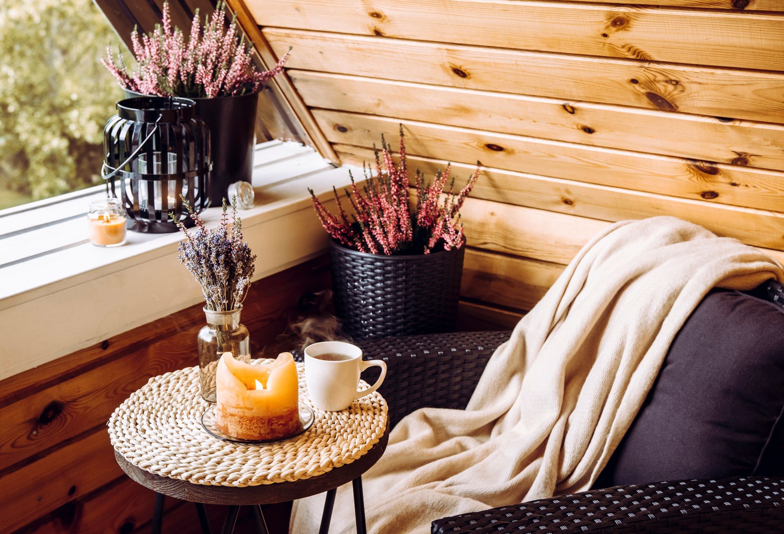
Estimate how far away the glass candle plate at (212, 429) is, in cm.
112.9
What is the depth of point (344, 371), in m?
1.155
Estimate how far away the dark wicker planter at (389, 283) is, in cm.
180.9
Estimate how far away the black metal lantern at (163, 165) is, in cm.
152.1
